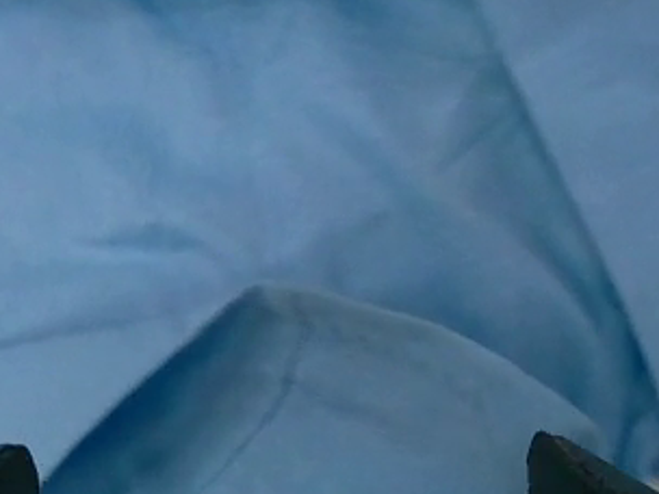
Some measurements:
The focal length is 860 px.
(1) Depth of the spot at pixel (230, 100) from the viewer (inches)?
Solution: 11.4 inches.
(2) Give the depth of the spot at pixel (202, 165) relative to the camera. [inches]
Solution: 11.3 inches.
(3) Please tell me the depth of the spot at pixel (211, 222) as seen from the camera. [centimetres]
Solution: 28.1 centimetres.
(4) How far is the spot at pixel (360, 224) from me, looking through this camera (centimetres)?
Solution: 26.3 centimetres.
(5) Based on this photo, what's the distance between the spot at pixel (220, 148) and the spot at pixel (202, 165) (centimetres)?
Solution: 0.8 centimetres.
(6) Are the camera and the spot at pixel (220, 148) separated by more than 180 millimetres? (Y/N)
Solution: Y.
